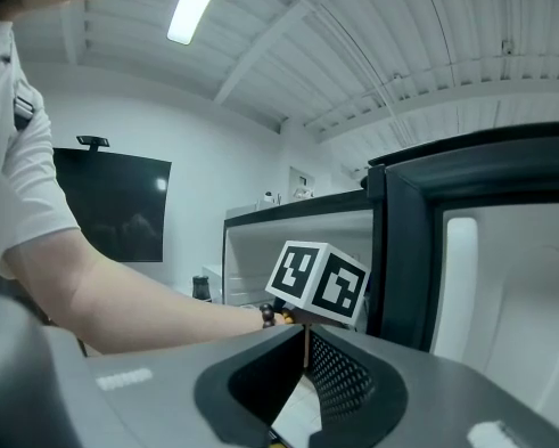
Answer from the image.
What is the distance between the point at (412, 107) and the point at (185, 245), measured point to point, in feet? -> 9.2 feet
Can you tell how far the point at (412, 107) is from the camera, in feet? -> 4.6 feet
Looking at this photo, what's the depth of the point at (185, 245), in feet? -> 5.1 feet
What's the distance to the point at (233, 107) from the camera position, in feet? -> 6.4 feet
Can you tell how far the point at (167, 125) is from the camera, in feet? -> 4.9 feet
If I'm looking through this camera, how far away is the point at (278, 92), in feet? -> 6.0 feet
